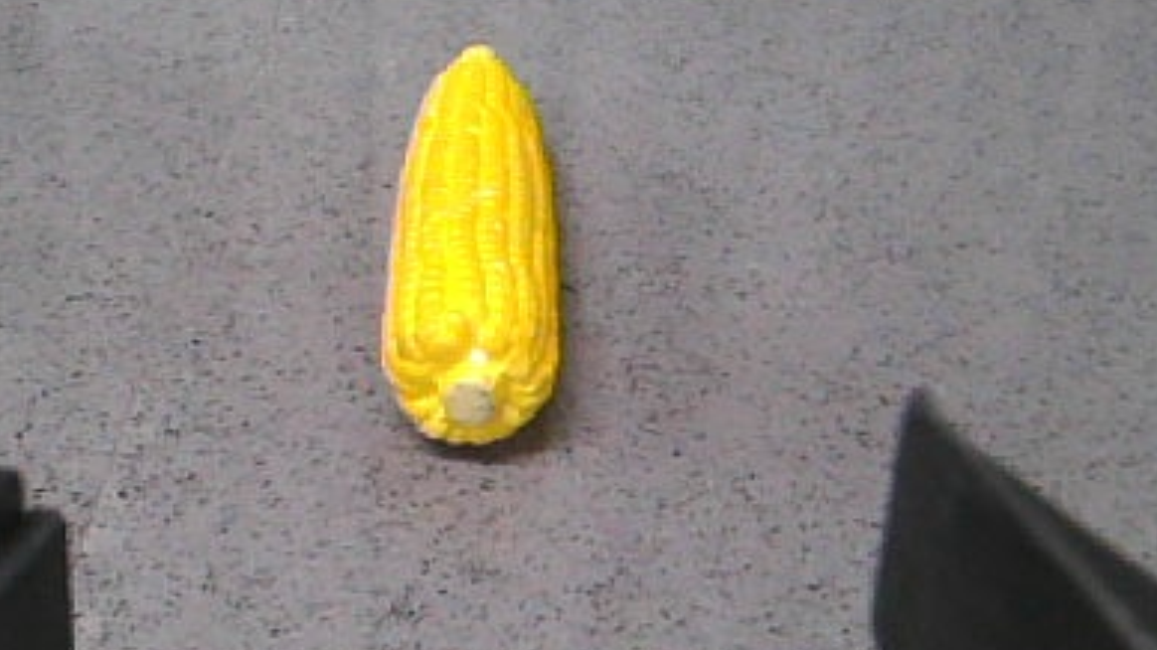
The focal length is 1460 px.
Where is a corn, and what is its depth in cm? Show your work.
Location: (469, 320)
Edges: (392, 244), (556, 244)
Size in pixels = 556 - 392 = 164 px
Actual size ≈ 4.7 cm
Depth = focal length · actual size / size in pixels = 1460 · 4.7 / 164 = 41.8 cm
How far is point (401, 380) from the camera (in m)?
0.390
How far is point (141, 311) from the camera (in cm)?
45.1
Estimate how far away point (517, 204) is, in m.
0.426
